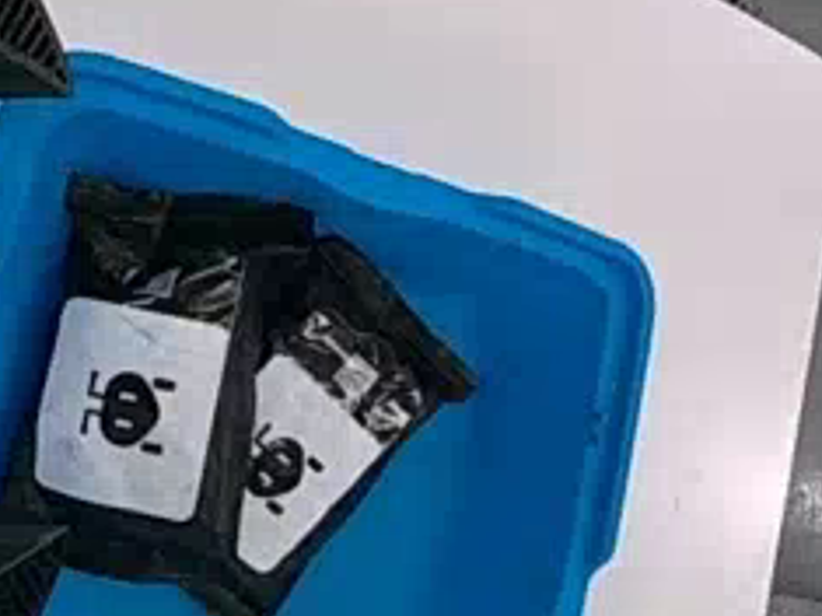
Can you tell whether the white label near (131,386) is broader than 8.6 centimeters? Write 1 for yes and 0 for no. 0
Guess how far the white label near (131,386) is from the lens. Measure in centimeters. Looks like 24.1 centimeters.
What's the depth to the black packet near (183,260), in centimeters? Roughly 25.7 centimeters from the viewpoint.
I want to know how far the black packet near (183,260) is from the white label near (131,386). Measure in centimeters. Approximately 4.6 centimeters.
